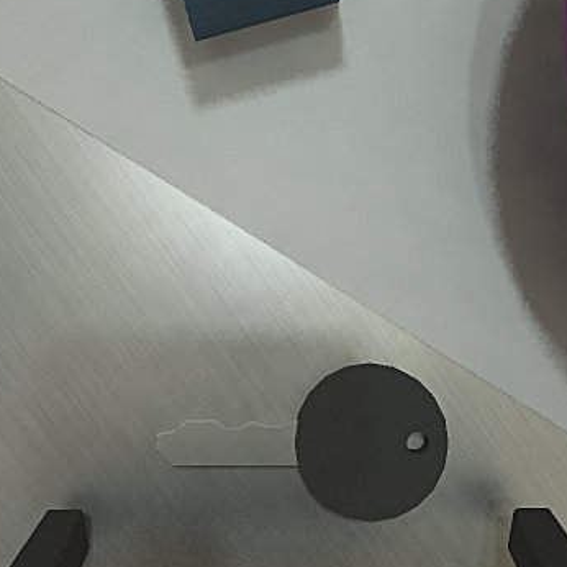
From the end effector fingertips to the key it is 16 mm.
